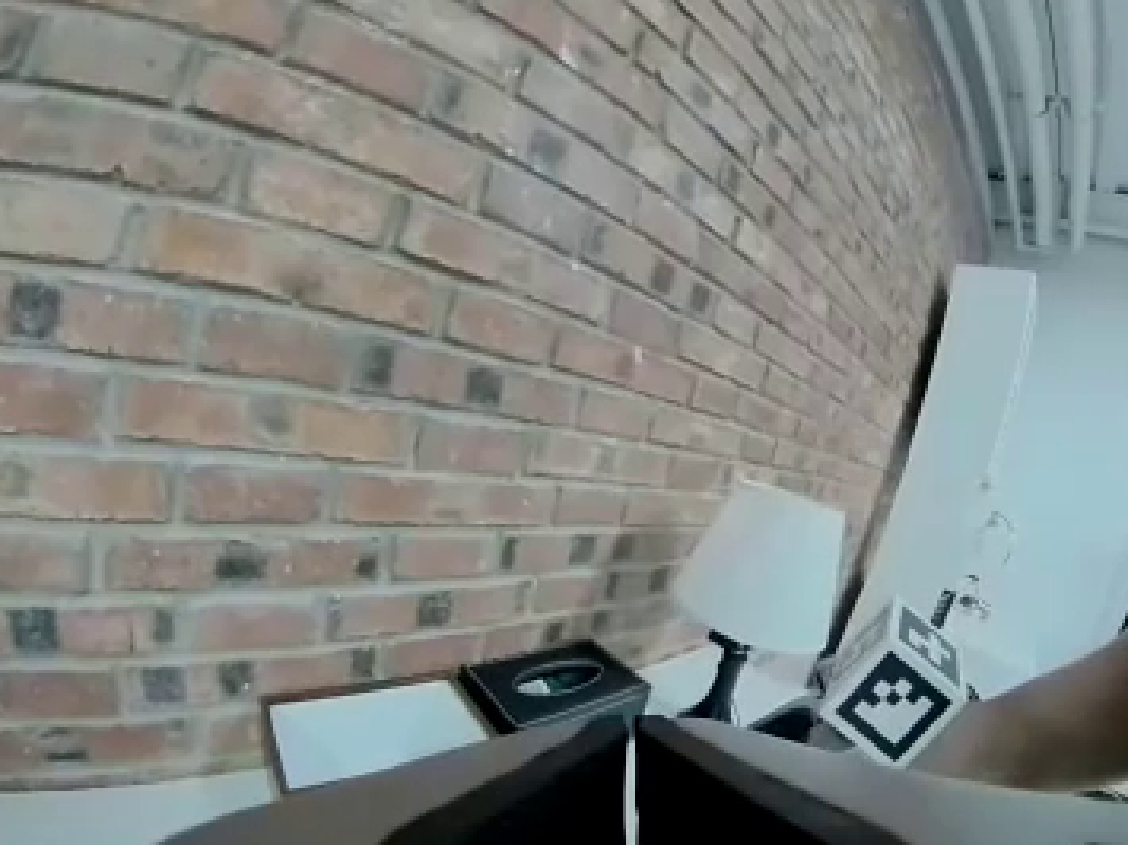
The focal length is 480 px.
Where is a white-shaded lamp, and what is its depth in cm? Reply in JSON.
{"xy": [761, 576], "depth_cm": 54.9}
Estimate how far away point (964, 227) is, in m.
1.58
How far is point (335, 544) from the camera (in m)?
0.39
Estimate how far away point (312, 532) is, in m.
0.37
